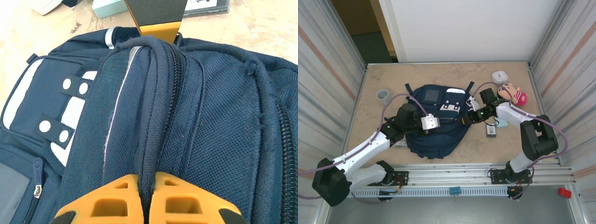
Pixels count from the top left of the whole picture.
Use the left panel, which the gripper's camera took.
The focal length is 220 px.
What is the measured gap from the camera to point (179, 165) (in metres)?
0.101

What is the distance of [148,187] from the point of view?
77 mm

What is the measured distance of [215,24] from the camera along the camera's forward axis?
1.047ft

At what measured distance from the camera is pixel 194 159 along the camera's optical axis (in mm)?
103

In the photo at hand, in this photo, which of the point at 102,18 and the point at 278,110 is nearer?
the point at 278,110

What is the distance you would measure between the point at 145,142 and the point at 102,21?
39.5cm

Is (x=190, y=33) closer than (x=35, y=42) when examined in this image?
Yes

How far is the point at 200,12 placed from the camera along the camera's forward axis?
0.330 meters

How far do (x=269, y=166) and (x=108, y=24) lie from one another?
0.391 m

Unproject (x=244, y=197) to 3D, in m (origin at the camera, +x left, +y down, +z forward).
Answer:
(-0.040, 0.036, 0.093)

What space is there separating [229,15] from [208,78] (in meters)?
0.251

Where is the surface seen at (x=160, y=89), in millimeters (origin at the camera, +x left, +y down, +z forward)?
(-5, -10, 95)

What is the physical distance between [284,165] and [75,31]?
444mm

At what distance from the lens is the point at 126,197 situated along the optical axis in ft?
0.234

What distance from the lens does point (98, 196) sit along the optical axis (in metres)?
0.072

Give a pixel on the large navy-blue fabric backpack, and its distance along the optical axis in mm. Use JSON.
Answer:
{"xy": [201, 128], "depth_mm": 106}

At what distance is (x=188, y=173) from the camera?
10.1cm

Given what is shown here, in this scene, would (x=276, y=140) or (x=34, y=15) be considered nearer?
(x=276, y=140)
